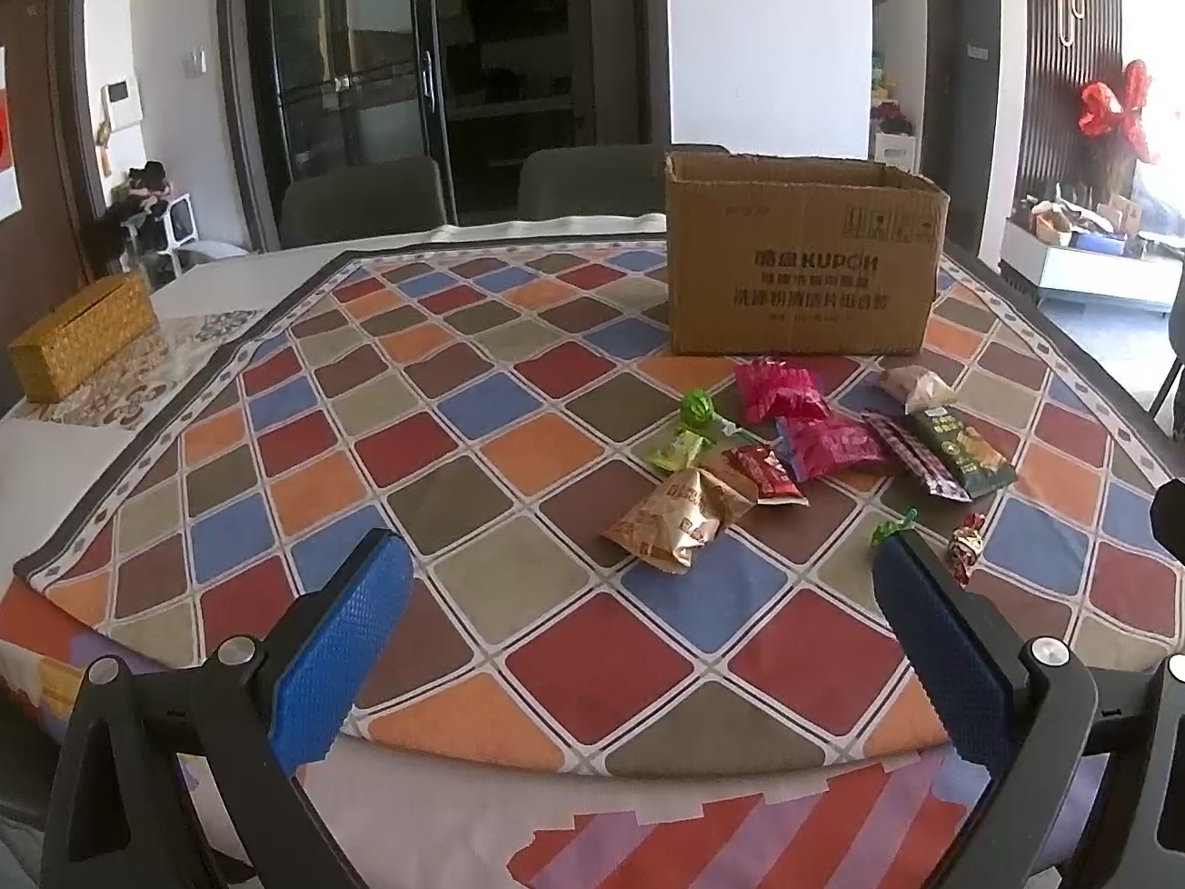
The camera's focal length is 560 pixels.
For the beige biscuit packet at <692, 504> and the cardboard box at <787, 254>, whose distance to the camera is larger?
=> The cardboard box is the farther one.
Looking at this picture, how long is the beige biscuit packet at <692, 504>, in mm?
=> Around 58 millimeters, longest side.
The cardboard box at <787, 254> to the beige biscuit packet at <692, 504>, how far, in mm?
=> Roughly 233 millimeters.
